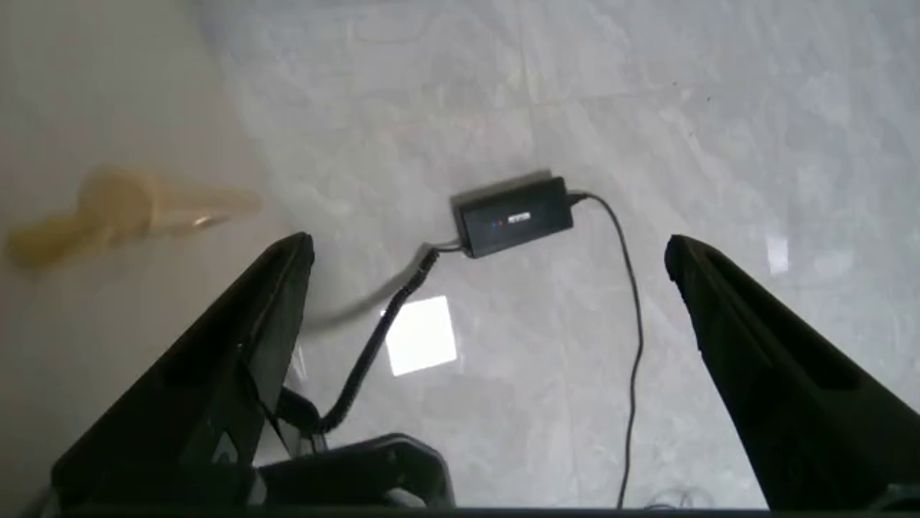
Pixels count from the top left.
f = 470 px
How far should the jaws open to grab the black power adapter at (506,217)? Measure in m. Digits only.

0.098

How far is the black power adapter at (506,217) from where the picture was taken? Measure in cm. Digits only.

83.3

